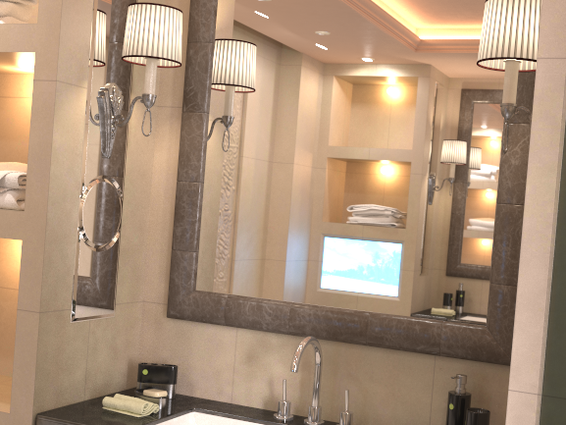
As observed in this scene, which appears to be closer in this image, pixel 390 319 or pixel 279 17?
pixel 390 319

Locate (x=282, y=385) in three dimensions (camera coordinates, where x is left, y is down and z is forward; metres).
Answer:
(0.00, 0.53, 2.66)

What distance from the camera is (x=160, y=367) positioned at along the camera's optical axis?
2.72 metres

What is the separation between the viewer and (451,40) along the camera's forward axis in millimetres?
2445

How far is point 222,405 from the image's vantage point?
268 cm

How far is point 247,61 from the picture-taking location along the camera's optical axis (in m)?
2.72

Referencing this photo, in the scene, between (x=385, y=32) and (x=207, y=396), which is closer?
(x=385, y=32)

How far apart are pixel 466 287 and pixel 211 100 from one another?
100cm

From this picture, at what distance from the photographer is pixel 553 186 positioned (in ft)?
5.30

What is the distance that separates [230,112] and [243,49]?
0.20 metres

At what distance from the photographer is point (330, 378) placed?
102 inches

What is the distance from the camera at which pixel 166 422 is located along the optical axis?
8.19 ft

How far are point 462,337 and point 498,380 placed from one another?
16 centimetres

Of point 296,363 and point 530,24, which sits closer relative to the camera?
point 530,24

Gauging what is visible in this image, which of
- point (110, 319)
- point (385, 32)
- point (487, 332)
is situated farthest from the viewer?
point (110, 319)

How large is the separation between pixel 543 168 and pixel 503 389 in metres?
0.95

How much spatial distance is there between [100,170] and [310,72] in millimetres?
692

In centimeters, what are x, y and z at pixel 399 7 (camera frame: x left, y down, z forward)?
(-34, -59, 251)

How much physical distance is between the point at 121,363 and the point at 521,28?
1.60 m

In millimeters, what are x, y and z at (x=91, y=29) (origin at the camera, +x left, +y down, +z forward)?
(549, -525, 2547)

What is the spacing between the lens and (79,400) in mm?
2614

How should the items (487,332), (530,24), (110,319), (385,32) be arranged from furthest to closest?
(110,319) → (385,32) → (487,332) → (530,24)

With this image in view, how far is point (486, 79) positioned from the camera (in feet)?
7.87
